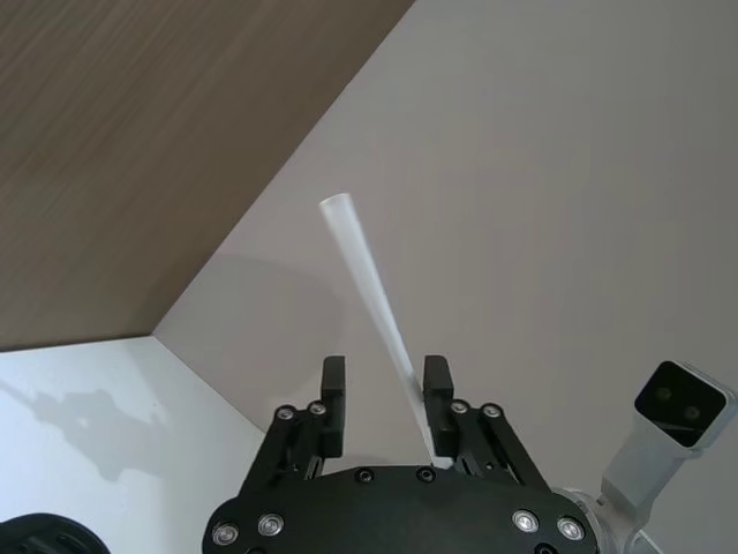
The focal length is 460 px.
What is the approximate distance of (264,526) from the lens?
120 millimetres

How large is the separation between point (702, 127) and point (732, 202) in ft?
0.339

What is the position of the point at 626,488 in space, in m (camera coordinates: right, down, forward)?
(0.152, 0.123, 0.264)

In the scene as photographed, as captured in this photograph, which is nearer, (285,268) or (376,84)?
(376,84)

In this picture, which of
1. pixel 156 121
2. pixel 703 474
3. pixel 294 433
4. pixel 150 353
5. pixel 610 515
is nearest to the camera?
pixel 294 433

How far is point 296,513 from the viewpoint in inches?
4.80

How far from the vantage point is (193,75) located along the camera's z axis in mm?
455

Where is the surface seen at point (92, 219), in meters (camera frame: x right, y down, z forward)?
(-0.294, -0.064, 0.481)

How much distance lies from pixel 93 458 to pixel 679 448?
1.646ft

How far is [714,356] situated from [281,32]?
0.681m

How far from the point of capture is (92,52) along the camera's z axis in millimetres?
350

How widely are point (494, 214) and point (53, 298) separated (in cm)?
56.5

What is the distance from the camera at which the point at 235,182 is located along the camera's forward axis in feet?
2.190

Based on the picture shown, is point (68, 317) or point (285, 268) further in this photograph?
point (285, 268)

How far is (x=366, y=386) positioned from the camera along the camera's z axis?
0.709m

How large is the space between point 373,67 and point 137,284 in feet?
1.529

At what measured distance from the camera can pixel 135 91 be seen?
411 millimetres

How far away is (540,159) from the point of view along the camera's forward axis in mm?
622

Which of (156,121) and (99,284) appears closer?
(156,121)

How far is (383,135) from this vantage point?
2.185 ft

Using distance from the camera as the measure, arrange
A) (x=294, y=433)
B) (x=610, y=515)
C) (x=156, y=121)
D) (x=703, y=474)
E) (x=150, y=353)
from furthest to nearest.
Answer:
(x=150, y=353) > (x=703, y=474) > (x=156, y=121) > (x=610, y=515) > (x=294, y=433)

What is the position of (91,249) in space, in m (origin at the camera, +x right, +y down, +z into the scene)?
(-0.316, -0.034, 0.516)

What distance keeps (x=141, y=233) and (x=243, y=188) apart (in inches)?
6.97
